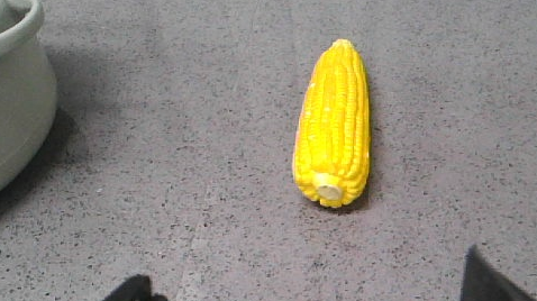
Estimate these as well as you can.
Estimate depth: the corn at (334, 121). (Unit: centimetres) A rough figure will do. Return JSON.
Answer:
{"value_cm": 37}
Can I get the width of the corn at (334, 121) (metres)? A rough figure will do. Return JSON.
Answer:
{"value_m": 0.05}
